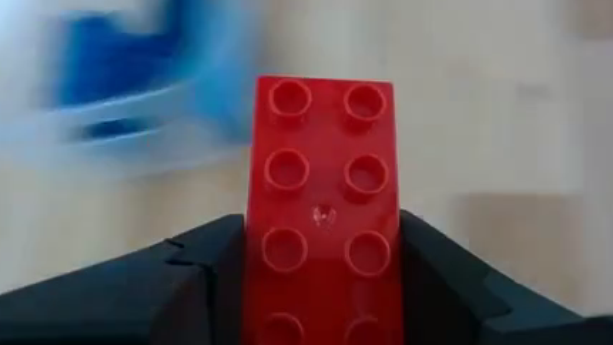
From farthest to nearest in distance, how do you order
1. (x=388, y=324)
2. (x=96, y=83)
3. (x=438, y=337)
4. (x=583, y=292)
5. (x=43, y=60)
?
(x=43, y=60)
(x=96, y=83)
(x=583, y=292)
(x=388, y=324)
(x=438, y=337)

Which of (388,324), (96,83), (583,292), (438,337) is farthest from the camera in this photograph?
(96,83)

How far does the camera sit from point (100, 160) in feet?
0.82

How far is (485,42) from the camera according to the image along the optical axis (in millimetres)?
221

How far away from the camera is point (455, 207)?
198 millimetres

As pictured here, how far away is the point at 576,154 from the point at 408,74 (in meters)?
0.08

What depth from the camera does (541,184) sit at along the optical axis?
194 millimetres

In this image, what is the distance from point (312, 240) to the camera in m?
0.09

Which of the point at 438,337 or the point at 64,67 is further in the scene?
the point at 64,67

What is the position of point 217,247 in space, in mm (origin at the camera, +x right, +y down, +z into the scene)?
(-14, 12, 73)

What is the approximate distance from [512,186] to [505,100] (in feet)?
0.13

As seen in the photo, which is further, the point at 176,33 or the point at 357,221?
the point at 176,33

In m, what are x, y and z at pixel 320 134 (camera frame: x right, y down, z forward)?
(0.003, -0.008, 0.099)

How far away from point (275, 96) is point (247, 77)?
150 mm

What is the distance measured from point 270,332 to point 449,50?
0.18 meters

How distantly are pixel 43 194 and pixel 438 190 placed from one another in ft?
0.69

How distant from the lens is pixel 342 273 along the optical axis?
8.8cm

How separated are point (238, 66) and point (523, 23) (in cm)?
13.9

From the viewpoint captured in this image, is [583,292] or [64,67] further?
[64,67]

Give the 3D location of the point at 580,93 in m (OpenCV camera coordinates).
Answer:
(0.115, -0.034, 0.203)

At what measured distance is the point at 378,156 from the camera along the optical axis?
96 mm

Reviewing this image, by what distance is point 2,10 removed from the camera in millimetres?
320

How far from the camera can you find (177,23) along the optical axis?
9.11 inches
